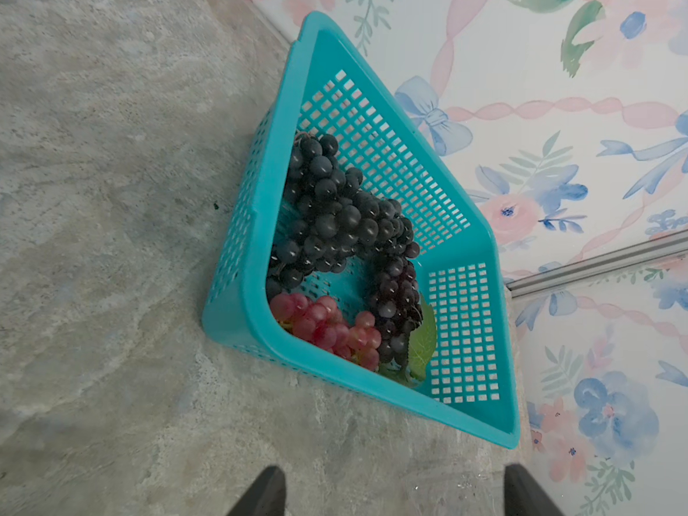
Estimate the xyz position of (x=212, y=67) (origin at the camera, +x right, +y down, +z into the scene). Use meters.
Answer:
(-0.110, -0.153, 0.355)

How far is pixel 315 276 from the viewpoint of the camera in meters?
0.375

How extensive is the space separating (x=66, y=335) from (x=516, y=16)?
1.619 ft

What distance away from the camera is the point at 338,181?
0.349 meters

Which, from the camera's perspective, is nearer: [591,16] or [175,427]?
[175,427]

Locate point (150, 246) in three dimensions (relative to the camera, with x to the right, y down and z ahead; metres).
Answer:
(-0.122, -0.007, 0.271)

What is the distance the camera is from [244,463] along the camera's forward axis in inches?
10.81

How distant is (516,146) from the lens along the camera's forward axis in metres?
0.569

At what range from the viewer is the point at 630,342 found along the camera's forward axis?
69.4 cm

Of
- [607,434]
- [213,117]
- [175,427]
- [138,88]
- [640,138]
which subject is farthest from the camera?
[607,434]

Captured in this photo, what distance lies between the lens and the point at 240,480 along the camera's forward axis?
0.885 feet

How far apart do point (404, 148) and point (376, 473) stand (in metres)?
0.297

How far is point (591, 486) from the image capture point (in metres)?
0.647

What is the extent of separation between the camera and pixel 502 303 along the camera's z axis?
454mm

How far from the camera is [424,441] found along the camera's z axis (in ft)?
1.425

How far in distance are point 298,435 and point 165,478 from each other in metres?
0.101

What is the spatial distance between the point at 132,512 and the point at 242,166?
0.773 feet

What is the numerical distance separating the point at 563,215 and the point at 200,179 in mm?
637

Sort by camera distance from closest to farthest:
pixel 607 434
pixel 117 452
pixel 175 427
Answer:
pixel 117 452 → pixel 175 427 → pixel 607 434

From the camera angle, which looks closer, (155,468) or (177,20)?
(155,468)

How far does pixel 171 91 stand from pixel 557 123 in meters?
0.491

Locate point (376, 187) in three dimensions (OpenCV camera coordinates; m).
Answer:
(0.038, -0.073, 0.432)

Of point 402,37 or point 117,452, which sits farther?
point 402,37
